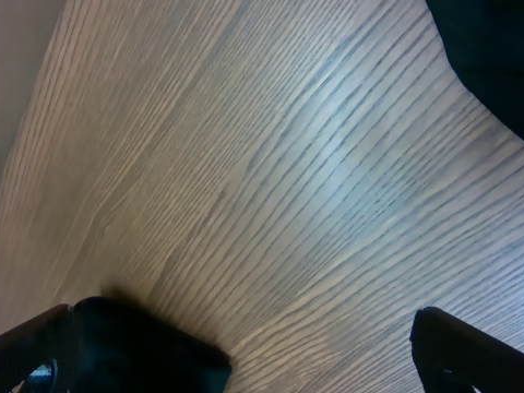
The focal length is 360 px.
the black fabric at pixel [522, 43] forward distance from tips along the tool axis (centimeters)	17
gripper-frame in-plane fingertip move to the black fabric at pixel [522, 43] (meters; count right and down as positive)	[+0.17, -0.07]
